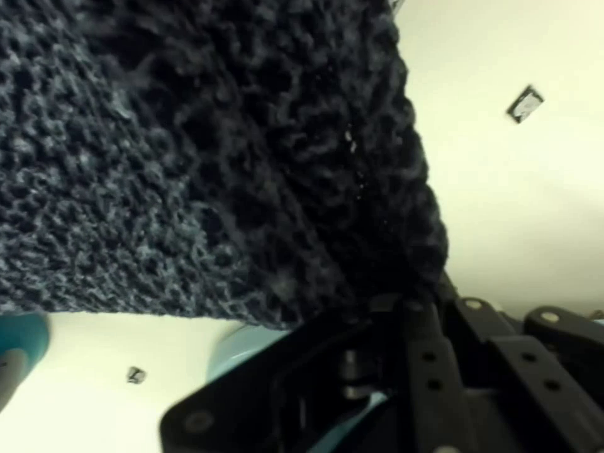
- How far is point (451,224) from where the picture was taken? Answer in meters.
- 0.394 m
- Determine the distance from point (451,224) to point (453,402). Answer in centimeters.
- 33.0 cm
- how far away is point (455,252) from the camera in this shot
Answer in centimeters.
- 41.1 cm
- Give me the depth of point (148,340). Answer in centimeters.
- 43.8 cm
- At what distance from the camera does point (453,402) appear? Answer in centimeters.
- 8.2 cm
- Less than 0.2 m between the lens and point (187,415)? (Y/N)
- Y
